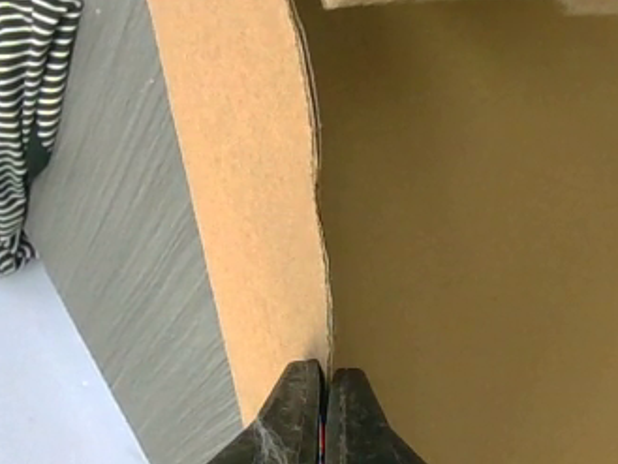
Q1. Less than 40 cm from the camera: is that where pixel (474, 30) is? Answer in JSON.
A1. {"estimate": true}

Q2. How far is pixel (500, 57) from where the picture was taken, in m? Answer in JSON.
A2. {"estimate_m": 0.217}

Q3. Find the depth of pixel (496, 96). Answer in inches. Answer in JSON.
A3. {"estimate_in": 8.5}

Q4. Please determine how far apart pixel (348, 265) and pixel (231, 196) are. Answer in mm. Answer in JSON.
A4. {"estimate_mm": 36}

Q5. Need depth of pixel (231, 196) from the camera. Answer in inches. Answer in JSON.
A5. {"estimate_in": 6.4}

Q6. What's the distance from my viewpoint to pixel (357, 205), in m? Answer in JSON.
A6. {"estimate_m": 0.184}

